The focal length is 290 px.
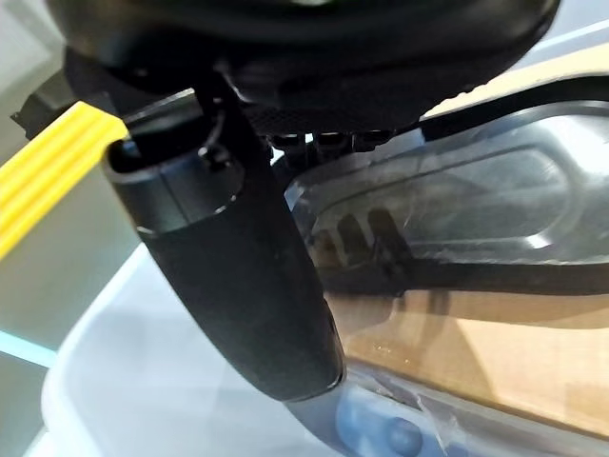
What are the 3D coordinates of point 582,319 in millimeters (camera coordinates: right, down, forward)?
(115, 35, 118)

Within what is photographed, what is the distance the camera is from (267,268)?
0.067m

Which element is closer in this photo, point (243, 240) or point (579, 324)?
point (243, 240)

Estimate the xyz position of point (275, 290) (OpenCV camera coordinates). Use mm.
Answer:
(-7, 13, 71)

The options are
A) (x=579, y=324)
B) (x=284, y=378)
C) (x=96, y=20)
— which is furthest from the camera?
(x=579, y=324)

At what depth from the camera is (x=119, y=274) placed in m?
0.250

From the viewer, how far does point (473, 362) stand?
0.447 feet

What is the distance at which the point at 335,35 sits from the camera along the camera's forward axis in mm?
43

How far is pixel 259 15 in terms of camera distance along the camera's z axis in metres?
0.041

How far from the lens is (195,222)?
0.185 ft

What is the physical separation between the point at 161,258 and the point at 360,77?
0.053m

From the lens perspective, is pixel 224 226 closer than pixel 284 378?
Yes

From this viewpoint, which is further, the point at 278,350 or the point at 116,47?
the point at 278,350

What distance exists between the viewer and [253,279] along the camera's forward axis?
6.7cm

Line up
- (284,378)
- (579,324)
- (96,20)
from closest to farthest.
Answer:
(96,20) → (284,378) → (579,324)

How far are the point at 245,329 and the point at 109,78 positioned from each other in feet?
0.195

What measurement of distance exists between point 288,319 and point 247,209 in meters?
0.033

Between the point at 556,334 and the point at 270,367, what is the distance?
123 millimetres

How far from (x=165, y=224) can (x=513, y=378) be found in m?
0.150

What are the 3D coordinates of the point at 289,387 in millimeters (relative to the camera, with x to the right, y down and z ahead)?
(-5, 48, 92)

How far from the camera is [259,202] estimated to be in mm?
62

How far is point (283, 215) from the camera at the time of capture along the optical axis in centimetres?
6.9

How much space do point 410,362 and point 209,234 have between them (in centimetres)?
13.8
